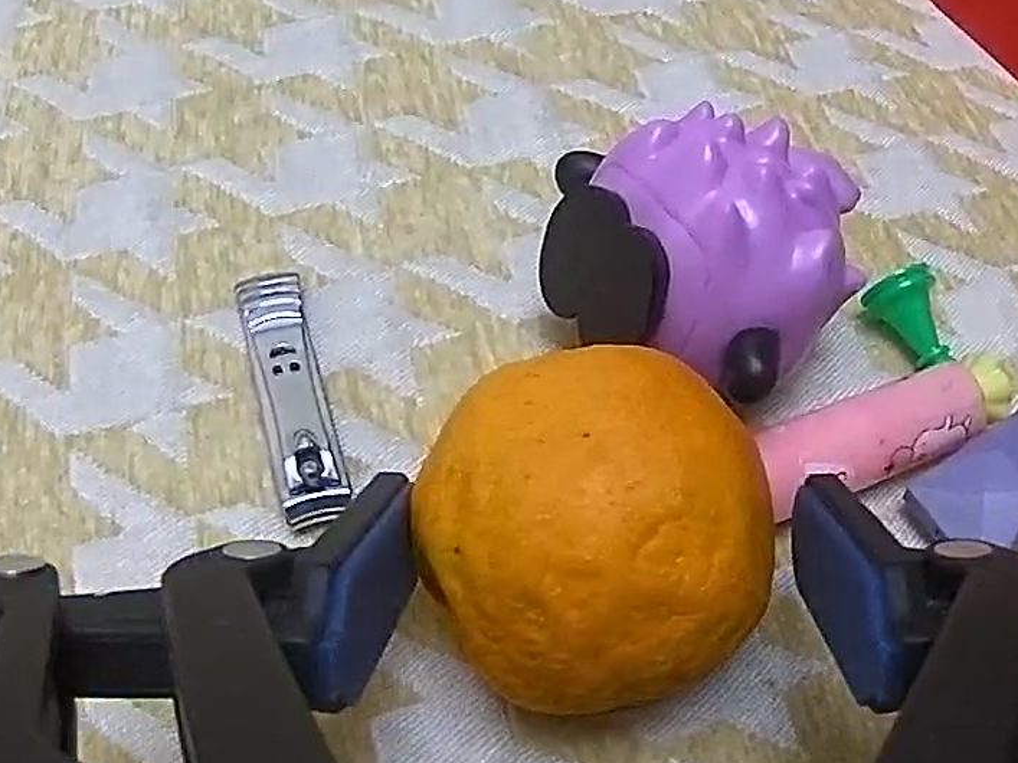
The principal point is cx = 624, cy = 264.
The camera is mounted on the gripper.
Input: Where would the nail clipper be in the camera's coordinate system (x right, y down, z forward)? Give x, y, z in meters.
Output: (-0.056, 0.030, 0.187)
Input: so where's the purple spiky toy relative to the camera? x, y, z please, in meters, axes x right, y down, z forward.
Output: (0.019, 0.001, 0.178)
